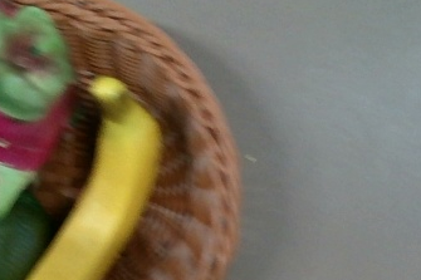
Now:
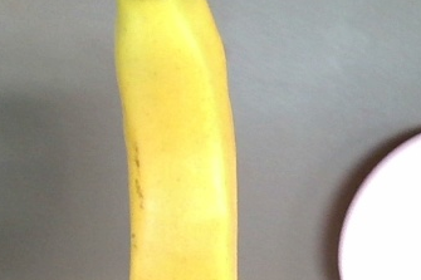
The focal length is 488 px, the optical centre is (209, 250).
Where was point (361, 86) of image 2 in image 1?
out of view
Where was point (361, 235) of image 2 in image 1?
out of view
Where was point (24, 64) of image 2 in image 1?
out of view
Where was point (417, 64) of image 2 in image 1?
out of view
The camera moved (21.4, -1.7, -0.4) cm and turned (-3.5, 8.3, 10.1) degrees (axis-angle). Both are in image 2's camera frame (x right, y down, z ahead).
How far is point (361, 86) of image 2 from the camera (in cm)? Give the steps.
Same point in image 1: out of view, so can't triangulate
Depth by eye ≈ 37.4 cm
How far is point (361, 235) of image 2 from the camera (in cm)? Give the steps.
Same point in image 1: out of view, so can't triangulate
Depth by eye ≈ 40.0 cm
